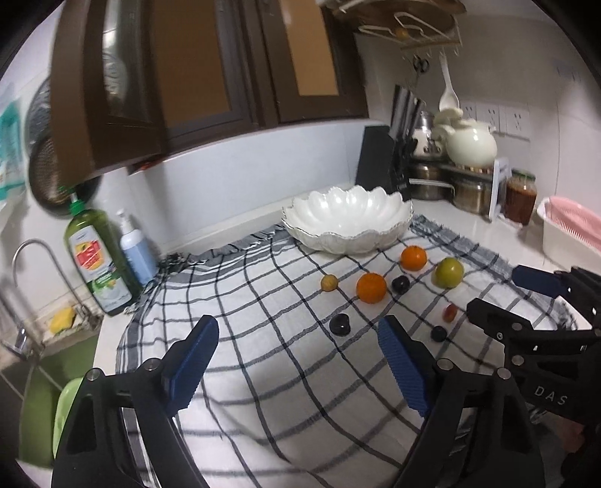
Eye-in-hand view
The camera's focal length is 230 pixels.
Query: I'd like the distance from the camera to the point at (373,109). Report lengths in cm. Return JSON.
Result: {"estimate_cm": 67.5}
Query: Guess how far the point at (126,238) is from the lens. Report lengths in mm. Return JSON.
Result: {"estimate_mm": 386}
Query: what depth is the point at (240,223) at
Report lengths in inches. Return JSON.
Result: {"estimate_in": 22.1}
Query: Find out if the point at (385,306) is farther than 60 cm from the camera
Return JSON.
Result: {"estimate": false}
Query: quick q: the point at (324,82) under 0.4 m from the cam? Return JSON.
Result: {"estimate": false}
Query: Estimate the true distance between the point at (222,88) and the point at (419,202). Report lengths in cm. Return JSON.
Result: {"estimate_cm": 68.6}
